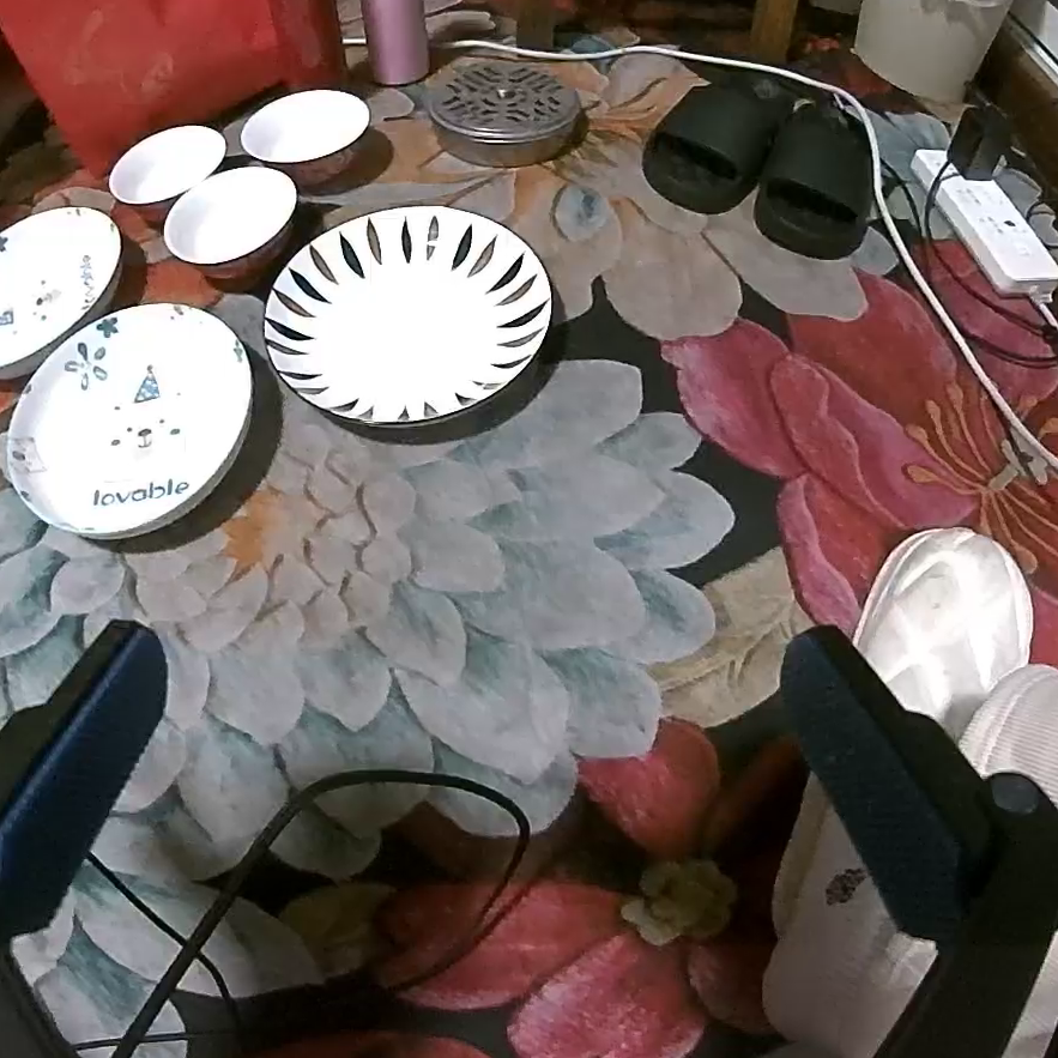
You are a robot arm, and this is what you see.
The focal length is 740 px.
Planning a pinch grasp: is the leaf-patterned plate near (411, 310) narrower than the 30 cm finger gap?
yes

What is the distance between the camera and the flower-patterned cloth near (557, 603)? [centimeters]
40.7 cm

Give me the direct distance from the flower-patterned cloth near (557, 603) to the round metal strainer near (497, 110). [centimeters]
43.3 cm

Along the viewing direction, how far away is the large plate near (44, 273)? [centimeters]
57.2 cm

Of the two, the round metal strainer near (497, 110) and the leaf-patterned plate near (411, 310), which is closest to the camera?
the leaf-patterned plate

